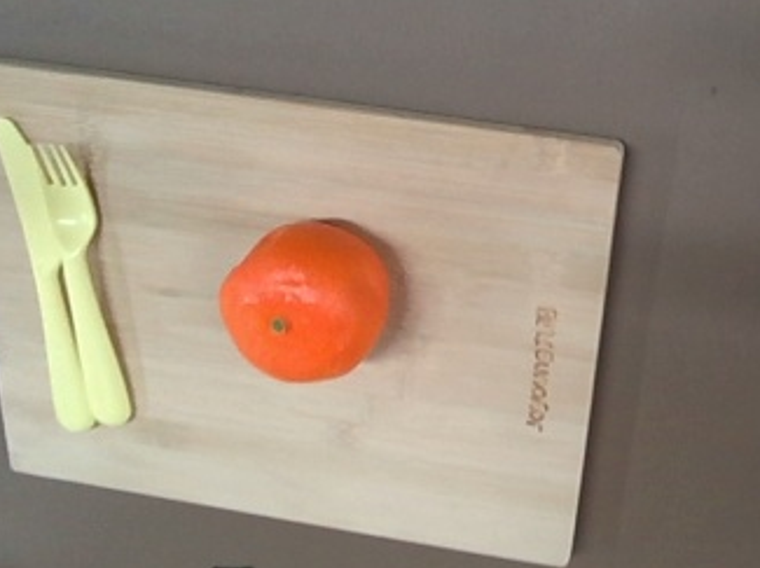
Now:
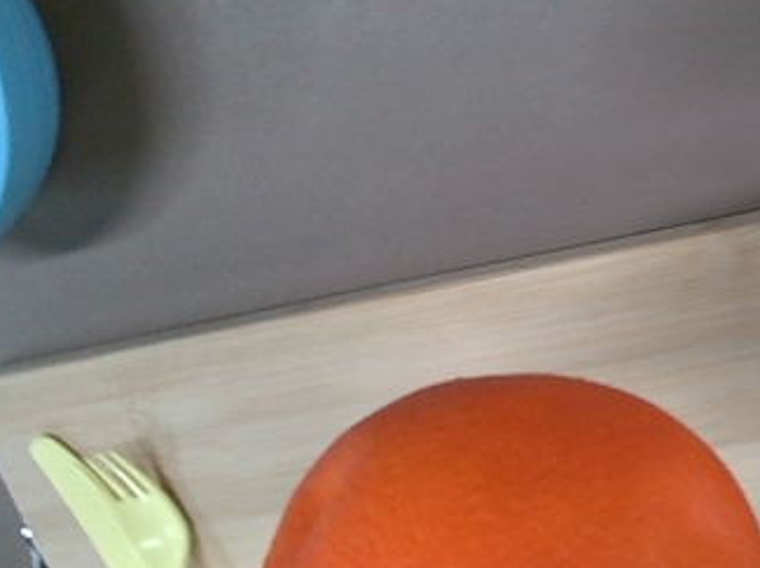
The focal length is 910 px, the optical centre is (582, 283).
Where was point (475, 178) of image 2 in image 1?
[387, 45]
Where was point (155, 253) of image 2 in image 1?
[136, 14]
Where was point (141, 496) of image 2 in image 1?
[70, 186]
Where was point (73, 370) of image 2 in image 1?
[46, 77]
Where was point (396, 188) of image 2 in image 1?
[330, 31]
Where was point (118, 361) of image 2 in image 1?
[84, 82]
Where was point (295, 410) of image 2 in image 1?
[208, 160]
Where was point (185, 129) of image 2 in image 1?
out of view
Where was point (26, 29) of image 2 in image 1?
out of view
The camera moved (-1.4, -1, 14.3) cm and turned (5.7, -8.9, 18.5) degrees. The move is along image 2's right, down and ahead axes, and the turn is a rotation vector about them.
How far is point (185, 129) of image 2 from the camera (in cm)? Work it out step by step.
In image 1: out of view, so can't triangulate
Depth by eye ~ 30.6 cm
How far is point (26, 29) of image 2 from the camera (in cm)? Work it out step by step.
In image 1: out of view, so can't triangulate
Depth by eye ~ 26.8 cm
